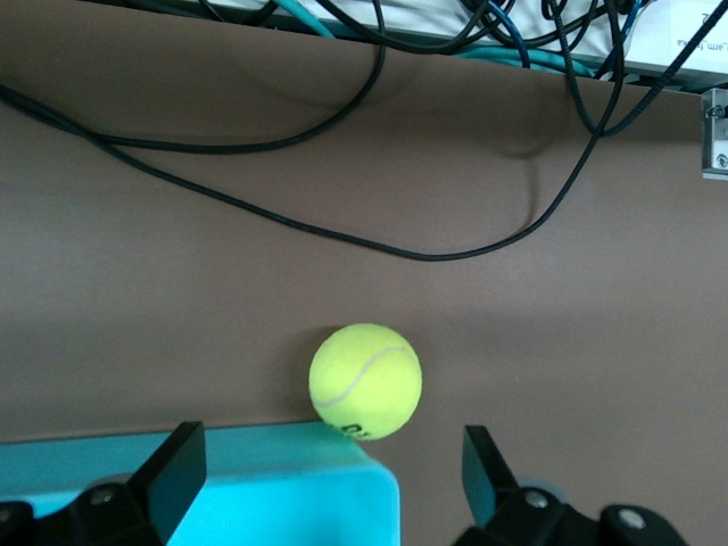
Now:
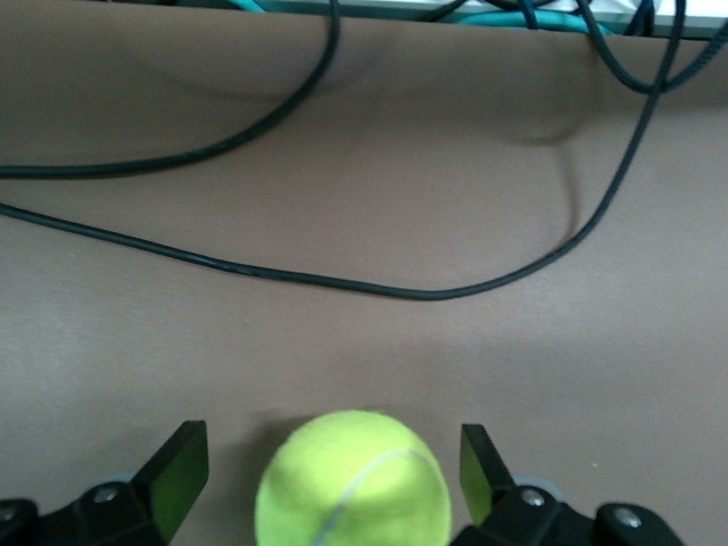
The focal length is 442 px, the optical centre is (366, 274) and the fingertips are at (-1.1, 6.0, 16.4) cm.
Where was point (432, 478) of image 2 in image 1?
[415, 366]
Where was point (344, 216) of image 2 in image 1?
[373, 197]
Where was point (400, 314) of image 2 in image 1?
[404, 268]
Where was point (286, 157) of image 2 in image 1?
[338, 151]
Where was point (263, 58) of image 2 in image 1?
[328, 74]
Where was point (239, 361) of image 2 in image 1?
[296, 287]
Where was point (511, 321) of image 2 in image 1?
[476, 280]
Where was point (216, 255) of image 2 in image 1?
[287, 215]
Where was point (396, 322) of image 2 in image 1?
[400, 273]
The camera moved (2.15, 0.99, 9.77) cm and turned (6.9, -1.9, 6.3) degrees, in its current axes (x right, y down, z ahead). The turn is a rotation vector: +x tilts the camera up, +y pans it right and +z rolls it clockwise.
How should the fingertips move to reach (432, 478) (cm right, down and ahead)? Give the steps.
In image 1: (415, 366)
Lens distortion: small
Without the rotation = (415, 366) rotated by (-6.9, 1.9, -6.3) degrees = (445, 417)
Parallax in y = 417 - 478 = -61 px
Pixels from centre = 417 - 274 = 143 px
Depth = (focal length × move down - pixels from centre × move ahead) / parallax = (442 × 0.99 - 143 × 9.77) / (-61) = (437.58 - 1397.11) / (-61) = -959.53 / (-61) = 15.7 cm
Right of the camera = (x - centre x) × depth / focal length = (432 - 366) × 15.7 / 442 = 2.3 cm
Down from the camera = (y - centre y) × depth / focal length = (478 - 274) × 15.7 / 442 = 7.2 cm
Offset = (right, down, depth) - fingertips = (2.3, 7.2, 15.7) - (-1.1, 6.0, 16.4) = (3.4, 1.2, -0.7) cm
Is that point where the fingertips would close? maybe
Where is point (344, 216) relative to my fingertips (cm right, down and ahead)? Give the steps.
In image 1: (373, 197)
Lens distortion: small
Without the rotation = (373, 197) rotated by (-6.9, 1.9, -6.3) degrees = (382, 250)
Parallax in x = 382 - 344 = 38 px
Pixels from centre = 382 - 366 = 16 px
Depth = (focal length × move right - pixels from centre × move ahead) / parallax = (442 × 2.15 - 16 × 9.77) / 38 = (950.3 - 156.32) / 38 = 793.98 / 38 = 20.9 cm
Right of the camera = (x - centre x) × depth / focal length = (344 - 366) × 20.9 / 442 = -1.0 cm
Down from the camera = (y - centre y) × depth / focal length = (216 - 274) × 20.9 / 442 = -2.7 cm
Offset = (right, down, depth) - fingertips = (-1.0, -2.7, 20.9) - (-1.1, 6.0, 16.4) = (0.1, -8.7, 4.5) cm
Is that point where the fingertips would close? no
